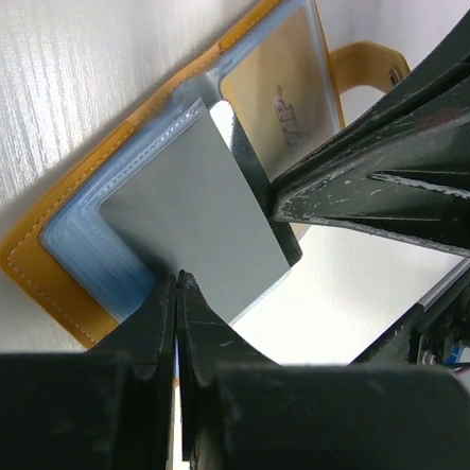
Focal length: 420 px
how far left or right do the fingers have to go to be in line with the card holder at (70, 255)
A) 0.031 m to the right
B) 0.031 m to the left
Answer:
B
